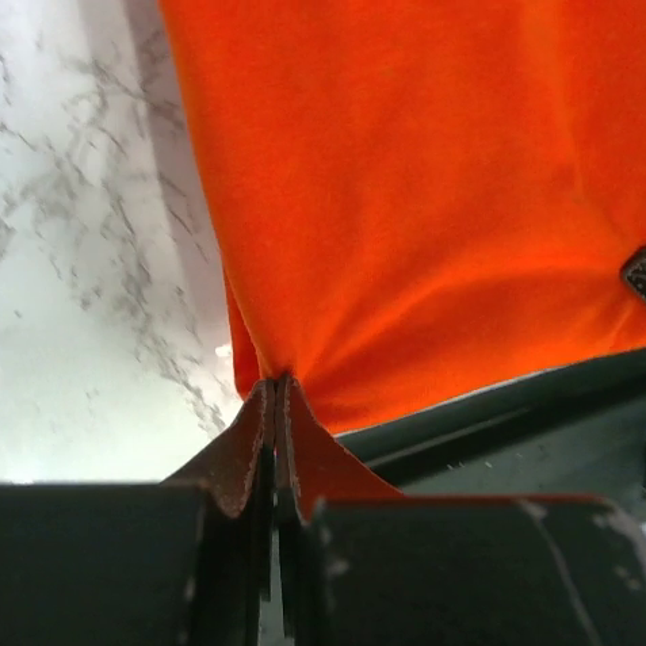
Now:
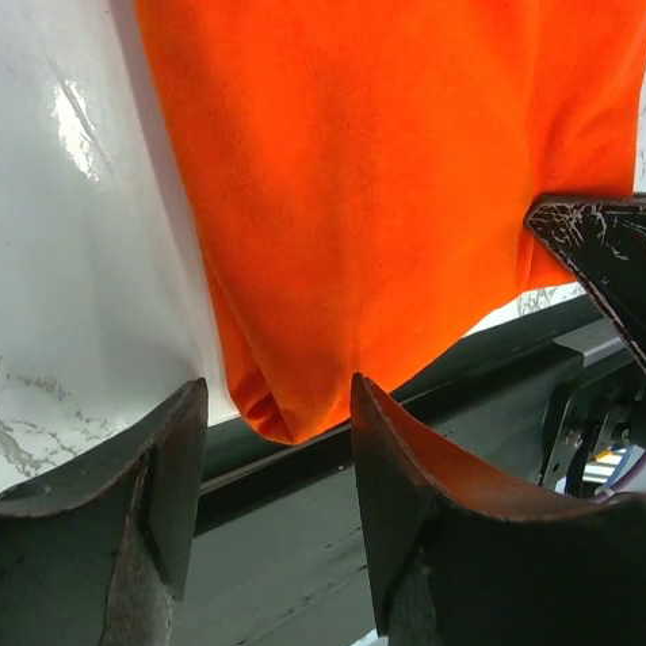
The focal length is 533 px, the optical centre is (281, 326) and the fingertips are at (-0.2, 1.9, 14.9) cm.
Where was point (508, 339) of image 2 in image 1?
[609, 366]
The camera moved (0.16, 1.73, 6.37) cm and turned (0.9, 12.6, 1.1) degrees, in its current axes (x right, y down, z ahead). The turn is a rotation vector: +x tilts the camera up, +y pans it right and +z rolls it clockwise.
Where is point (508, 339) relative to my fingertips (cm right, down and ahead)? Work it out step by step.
In image 1: (609, 366)
Lens distortion: small
Without the rotation = (609, 366) rotated by (-0.9, -12.6, -1.1) degrees = (466, 365)
Parallax in x = 466 - 508 = -42 px
Pixels from centre = 466 - 281 = 185 px
Depth = (focal length * move right - pixels from centre * move ahead) / parallax = (533 * 0.16 - 185 * 6.37) / (-42) = (85.28 - 1178.45) / (-42) = -1093.17 / (-42) = 26.0 cm
Right of the camera = (x - centre x) * depth / focal length = (508 - 281) * 26.0 / 533 = 11.1 cm
Down from the camera = (y - centre y) * depth / focal length = (339 - 326) * 26.0 / 533 = 0.6 cm
From the fingertips = (right, down, depth) - fingertips = (11.1, 0.6, 26.0) - (-0.2, 1.9, 14.9) = (11.3, -1.3, 11.1) cm
Between the fingers? no
